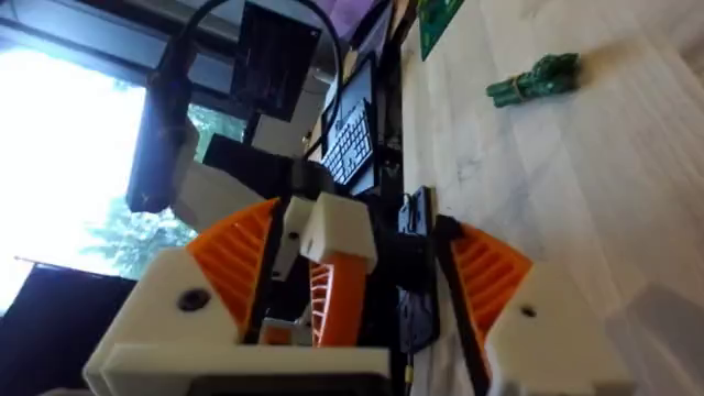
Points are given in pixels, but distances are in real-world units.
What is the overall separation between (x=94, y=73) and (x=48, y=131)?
1.820 feet

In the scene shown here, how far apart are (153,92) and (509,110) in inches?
12.82

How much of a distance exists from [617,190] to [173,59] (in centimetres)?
33.3

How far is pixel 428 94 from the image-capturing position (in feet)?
2.061

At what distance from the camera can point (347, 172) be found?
86.8 cm

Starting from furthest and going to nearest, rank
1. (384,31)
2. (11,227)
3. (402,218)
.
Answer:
(11,227) > (384,31) > (402,218)

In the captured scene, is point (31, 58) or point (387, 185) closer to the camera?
point (387, 185)

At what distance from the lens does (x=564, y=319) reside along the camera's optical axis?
15.1cm

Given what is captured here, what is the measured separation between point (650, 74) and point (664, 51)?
0.015 m

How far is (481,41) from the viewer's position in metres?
0.511

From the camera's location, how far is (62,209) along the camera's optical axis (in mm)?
2950

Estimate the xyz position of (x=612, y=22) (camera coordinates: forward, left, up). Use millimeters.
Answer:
(310, -197, 131)

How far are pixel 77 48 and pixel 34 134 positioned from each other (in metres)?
0.711

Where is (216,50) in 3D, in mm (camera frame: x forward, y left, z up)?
(3223, 1128, 1140)

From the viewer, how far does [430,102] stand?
0.613 meters

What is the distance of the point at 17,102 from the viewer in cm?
296.7

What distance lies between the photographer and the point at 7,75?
2979 mm

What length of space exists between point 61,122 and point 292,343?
3545mm

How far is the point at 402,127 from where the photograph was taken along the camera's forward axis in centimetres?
71.6

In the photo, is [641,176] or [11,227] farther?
[11,227]

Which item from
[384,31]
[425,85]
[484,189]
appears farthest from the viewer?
[384,31]

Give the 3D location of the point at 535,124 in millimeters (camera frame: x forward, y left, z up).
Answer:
(362, -160, 61)

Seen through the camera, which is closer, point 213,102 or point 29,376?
point 29,376
